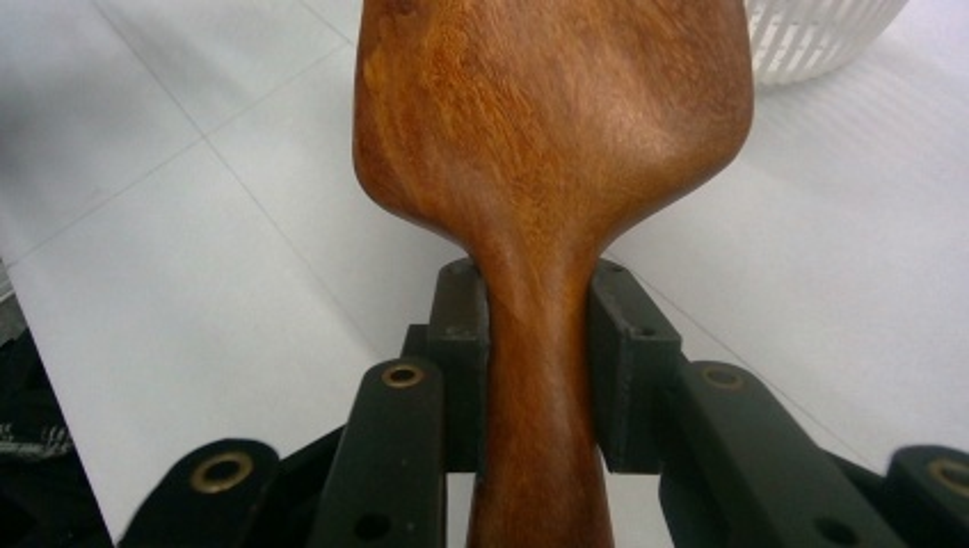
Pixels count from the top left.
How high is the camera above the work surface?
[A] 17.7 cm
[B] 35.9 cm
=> A
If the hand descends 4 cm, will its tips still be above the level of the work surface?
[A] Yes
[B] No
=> A
